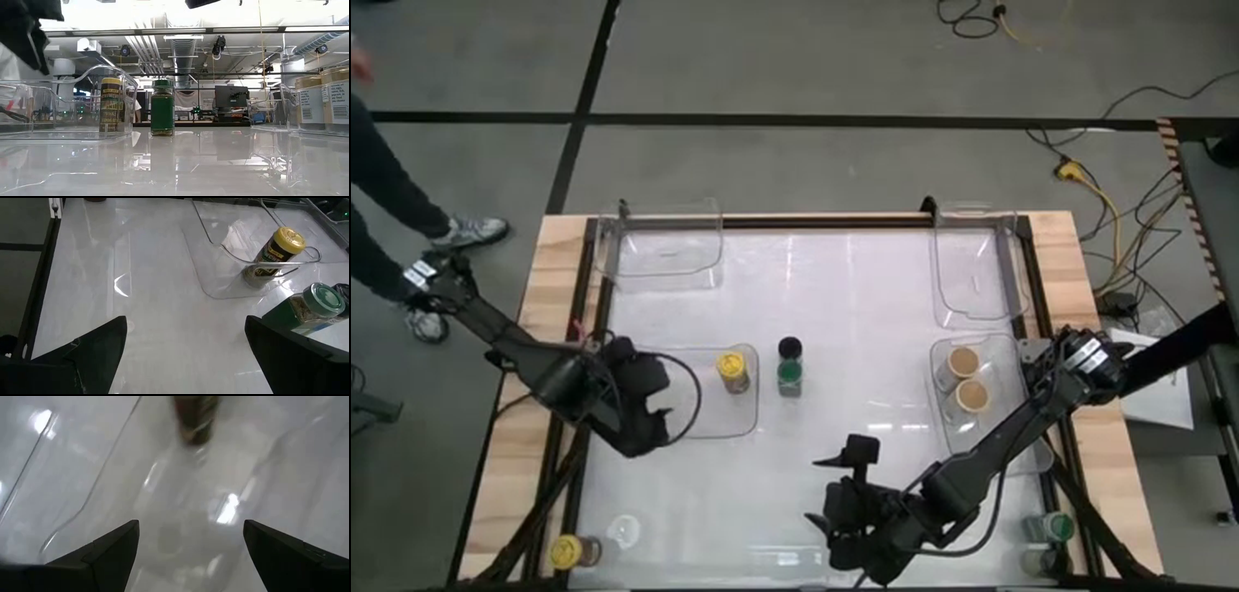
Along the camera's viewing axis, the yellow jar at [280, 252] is 11 inches out.
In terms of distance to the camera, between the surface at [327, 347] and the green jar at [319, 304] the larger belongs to the green jar at [319, 304].
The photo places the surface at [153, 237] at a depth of 15 inches.
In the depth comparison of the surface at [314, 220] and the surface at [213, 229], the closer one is the surface at [213, 229].
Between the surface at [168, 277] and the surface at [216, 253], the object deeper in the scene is the surface at [216, 253].
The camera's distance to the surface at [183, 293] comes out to 12 inches.
